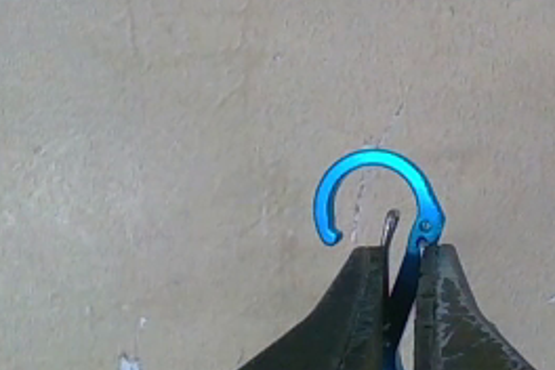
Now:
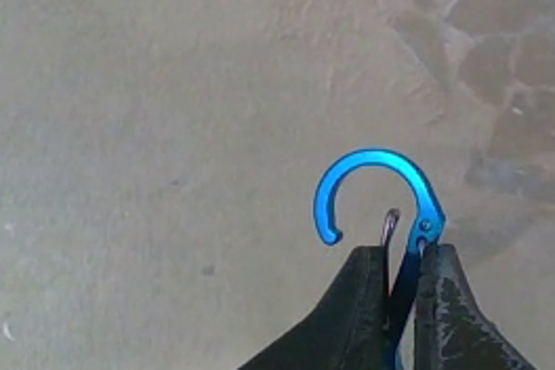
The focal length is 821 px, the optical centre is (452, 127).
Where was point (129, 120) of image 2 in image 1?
out of view
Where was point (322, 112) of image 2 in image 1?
out of view
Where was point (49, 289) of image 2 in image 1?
out of view
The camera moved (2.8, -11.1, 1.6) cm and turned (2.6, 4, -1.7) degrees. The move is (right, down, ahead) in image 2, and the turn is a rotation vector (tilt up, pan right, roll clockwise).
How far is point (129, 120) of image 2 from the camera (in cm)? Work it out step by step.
In image 1: out of view, so can't triangulate
Estimated depth ≈ 19.8 cm
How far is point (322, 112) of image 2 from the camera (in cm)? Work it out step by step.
In image 1: out of view, so can't triangulate
Estimated depth ≈ 21.0 cm
